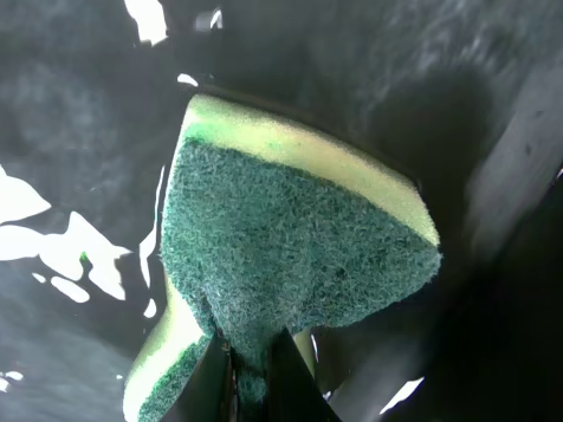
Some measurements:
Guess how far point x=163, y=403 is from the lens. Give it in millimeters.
102 mm
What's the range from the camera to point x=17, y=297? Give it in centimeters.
10.2 cm
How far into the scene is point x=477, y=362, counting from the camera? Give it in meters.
0.102 m
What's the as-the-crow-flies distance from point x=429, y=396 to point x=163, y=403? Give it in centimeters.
7.5 cm
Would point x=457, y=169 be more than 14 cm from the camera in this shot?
No
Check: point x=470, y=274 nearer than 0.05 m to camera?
No
